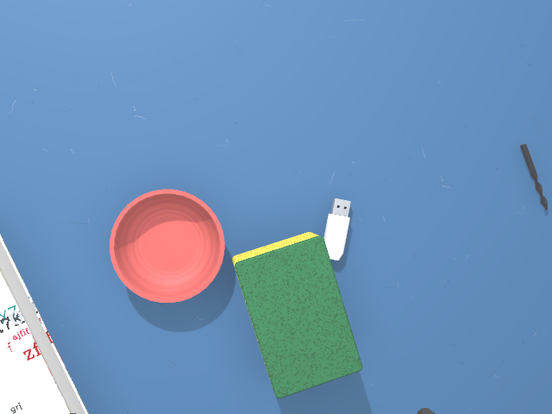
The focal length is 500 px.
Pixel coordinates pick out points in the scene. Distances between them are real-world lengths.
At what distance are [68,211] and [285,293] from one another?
16.5 centimetres

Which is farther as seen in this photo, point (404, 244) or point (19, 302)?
point (404, 244)

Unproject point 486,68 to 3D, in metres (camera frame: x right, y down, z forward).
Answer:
(0.160, -0.105, 0.389)

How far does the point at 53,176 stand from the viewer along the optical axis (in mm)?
346

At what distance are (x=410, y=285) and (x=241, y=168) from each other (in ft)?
0.514

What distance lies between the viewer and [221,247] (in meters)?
0.345

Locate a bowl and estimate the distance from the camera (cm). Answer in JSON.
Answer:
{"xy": [166, 246], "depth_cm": 35.5}

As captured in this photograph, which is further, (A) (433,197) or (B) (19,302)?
(A) (433,197)

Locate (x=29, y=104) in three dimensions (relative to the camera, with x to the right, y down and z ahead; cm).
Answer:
(-17.5, -7.3, 34.2)

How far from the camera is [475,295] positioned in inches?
15.51

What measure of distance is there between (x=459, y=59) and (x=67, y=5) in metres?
0.291

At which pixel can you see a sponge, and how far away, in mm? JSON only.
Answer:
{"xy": [297, 313], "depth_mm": 336}

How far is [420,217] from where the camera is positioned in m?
0.385

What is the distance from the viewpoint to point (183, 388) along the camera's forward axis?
36.5cm

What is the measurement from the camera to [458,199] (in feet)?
1.277

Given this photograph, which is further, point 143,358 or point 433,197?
point 433,197

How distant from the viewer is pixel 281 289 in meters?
0.334

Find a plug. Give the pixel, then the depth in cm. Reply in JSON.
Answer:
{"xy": [337, 228], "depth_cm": 36.7}

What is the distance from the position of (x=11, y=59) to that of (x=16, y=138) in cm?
5.6

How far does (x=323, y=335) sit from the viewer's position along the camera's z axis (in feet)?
1.112
